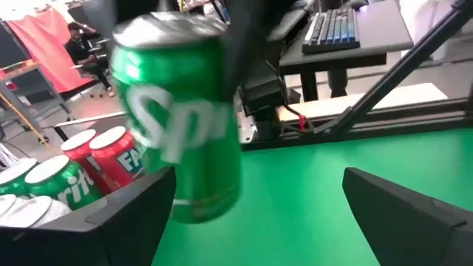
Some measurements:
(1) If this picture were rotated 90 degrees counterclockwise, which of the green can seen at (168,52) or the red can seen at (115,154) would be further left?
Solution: the green can
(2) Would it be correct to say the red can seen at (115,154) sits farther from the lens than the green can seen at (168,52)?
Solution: yes
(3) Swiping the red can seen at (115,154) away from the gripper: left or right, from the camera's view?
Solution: left
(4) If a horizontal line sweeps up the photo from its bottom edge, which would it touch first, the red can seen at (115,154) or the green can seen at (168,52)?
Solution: the red can
